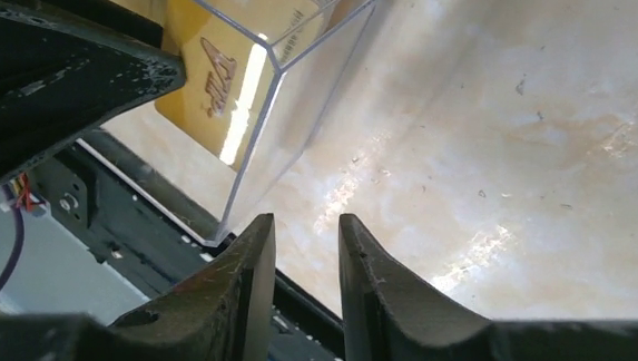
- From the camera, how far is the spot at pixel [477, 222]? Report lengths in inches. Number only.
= 7.4
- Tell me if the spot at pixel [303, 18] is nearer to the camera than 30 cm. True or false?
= True.
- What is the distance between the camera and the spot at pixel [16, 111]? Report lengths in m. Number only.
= 0.145
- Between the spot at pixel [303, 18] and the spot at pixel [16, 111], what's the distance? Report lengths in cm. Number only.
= 9.2
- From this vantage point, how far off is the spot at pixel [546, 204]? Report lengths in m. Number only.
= 0.168
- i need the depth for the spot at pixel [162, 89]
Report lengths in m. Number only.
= 0.172
